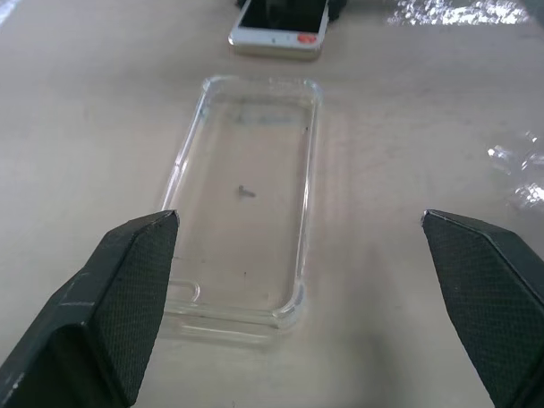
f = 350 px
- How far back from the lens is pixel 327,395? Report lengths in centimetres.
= 10.2
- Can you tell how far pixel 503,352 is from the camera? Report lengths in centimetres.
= 6.6
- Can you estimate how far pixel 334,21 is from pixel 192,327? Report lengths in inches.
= 8.1
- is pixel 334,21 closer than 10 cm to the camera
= No.
